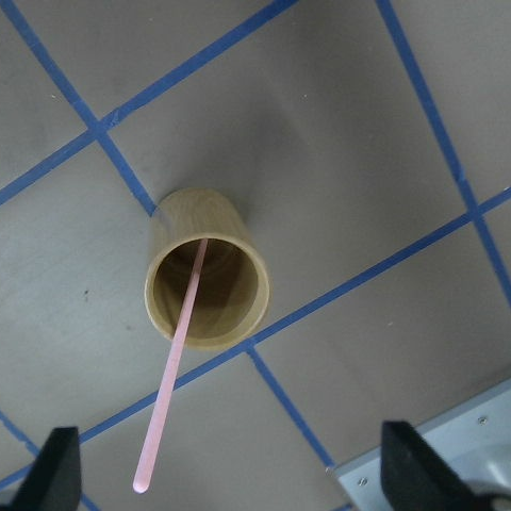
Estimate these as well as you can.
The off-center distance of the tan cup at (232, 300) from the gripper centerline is 1.8 centimeters to the right.
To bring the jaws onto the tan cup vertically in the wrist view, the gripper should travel 0.2 centimeters up.
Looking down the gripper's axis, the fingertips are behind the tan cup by 20.3 centimeters.
